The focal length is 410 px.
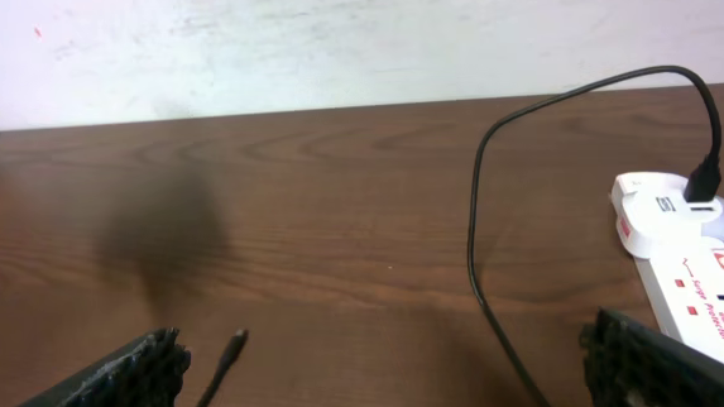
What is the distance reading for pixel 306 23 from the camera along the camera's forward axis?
54.1 cm

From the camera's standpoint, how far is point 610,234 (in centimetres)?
34.2

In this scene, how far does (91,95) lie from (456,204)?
661 mm

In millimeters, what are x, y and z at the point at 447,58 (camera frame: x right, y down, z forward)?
(112, -188, 533)

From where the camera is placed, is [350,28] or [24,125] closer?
[350,28]

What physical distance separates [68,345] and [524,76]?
0.584 m

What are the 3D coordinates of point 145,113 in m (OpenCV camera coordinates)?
(-0.369, -0.154, 0.708)

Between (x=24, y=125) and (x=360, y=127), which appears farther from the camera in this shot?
(x=24, y=125)

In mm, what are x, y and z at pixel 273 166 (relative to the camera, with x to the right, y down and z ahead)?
(-113, -48, 531)

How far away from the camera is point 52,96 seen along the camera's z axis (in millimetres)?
734

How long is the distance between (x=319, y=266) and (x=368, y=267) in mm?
48

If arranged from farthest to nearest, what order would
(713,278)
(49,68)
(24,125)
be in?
(24,125), (49,68), (713,278)

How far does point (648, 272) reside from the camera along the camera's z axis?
0.290 metres

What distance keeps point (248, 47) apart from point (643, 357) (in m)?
0.605

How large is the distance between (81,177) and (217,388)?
0.467 m

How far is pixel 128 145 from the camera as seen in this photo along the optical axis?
2.176 ft

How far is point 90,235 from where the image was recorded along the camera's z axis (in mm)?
497

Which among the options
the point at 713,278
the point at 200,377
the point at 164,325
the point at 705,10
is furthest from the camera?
the point at 705,10

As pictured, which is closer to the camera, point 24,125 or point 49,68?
point 49,68

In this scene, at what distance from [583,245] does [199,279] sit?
0.353m

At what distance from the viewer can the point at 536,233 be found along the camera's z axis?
360 mm

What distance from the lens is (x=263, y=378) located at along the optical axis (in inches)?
12.18

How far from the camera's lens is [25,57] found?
2.265ft
